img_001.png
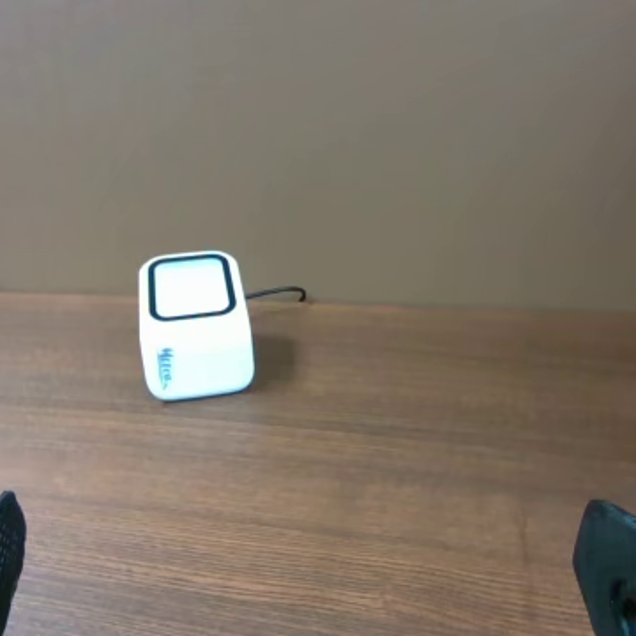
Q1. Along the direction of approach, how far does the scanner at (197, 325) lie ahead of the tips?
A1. 33.9 centimetres

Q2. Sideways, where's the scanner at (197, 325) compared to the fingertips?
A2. 8.4 centimetres to the left

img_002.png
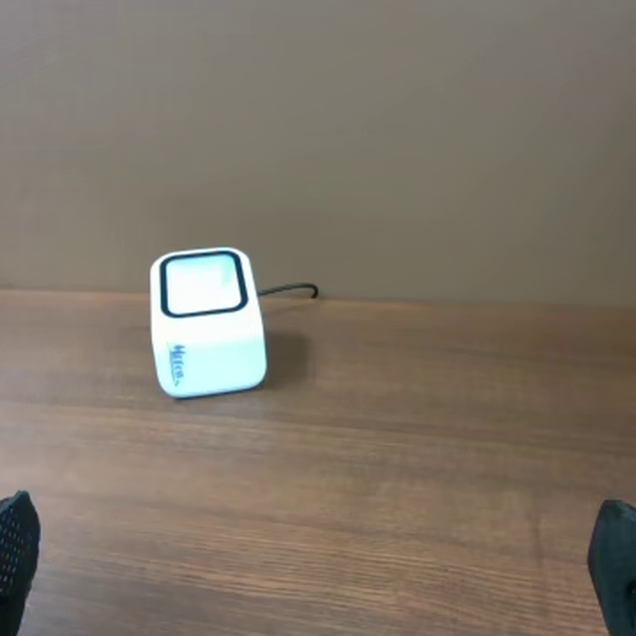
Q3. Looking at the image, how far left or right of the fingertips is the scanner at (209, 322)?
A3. 8.5 centimetres to the left

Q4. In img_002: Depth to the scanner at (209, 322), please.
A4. 45.5 centimetres

